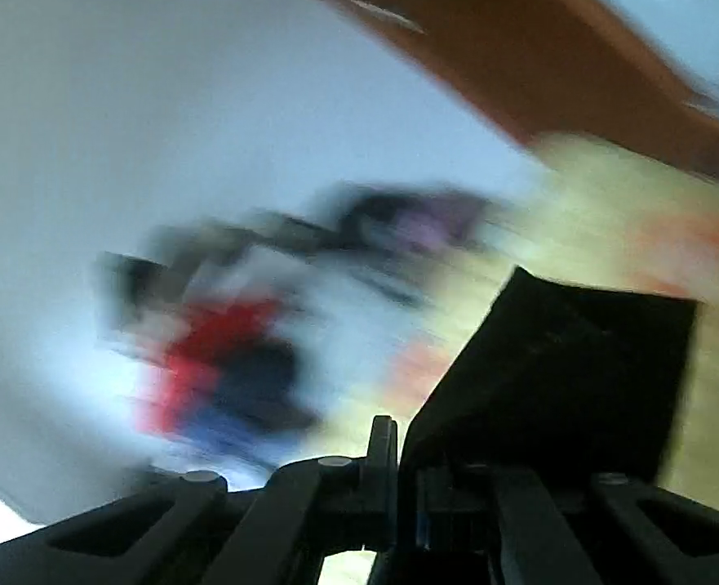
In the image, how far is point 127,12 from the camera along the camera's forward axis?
7.679ft

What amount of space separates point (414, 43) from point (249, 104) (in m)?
0.722

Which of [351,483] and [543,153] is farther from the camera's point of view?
[543,153]

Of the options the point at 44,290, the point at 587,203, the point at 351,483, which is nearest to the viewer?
the point at 351,483

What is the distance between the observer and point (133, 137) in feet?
8.225

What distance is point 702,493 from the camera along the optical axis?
0.212 meters

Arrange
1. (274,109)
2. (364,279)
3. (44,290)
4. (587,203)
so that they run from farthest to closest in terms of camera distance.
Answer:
1. (44,290)
2. (274,109)
3. (364,279)
4. (587,203)

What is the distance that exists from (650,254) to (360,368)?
1703mm

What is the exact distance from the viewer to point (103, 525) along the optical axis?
70mm

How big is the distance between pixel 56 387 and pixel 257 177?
159.8 cm

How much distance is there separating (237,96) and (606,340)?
2.527 metres

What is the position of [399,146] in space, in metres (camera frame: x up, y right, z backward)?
(0.593, 0.158, -2.438)

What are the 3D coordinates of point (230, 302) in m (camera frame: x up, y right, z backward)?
(-0.037, -0.475, -2.219)

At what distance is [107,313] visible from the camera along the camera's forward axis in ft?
9.147

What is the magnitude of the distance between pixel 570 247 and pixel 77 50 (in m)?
2.630

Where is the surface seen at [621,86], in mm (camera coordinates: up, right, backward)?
(841, 1052, -2220)

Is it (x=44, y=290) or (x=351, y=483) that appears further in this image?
(x=44, y=290)

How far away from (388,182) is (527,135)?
1.976 ft

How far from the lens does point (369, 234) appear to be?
235.8cm

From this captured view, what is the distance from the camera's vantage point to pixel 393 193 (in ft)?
8.175

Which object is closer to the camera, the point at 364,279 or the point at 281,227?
the point at 364,279

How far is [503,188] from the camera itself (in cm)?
244.8

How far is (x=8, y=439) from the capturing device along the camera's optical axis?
2897 mm
